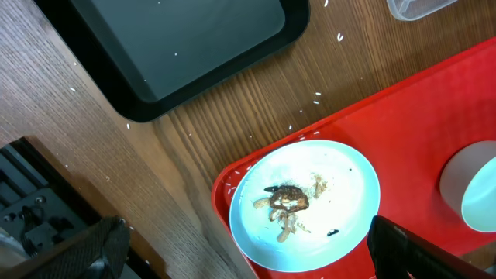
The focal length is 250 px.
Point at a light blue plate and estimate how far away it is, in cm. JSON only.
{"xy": [308, 251], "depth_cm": 33.7}
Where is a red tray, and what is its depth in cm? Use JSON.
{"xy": [428, 116], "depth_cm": 30.1}
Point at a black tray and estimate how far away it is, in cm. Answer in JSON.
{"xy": [136, 101], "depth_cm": 24.8}
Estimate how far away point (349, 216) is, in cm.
32.4
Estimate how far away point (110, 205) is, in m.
0.292
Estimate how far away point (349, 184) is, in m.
0.308
